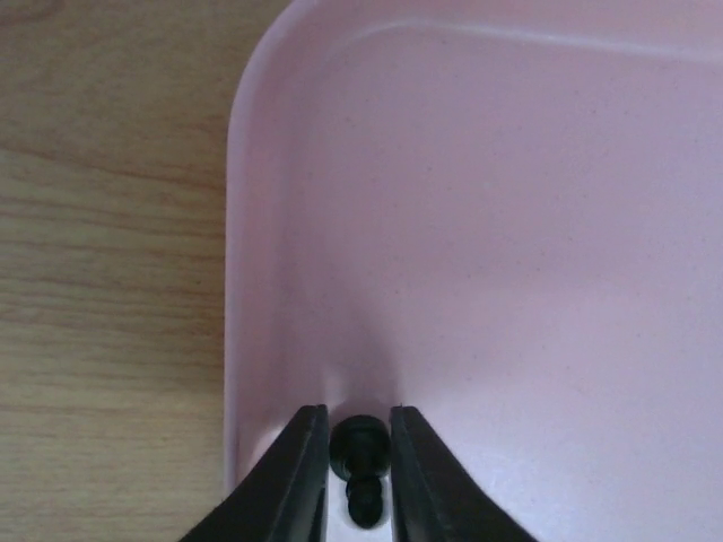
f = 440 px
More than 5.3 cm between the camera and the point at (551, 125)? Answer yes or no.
yes

